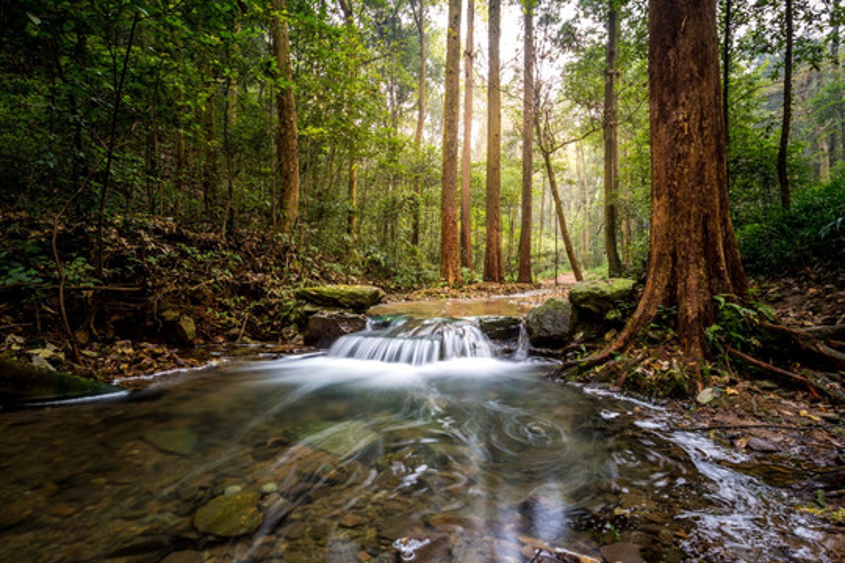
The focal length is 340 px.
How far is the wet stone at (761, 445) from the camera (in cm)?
248.8
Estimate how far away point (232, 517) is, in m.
1.986
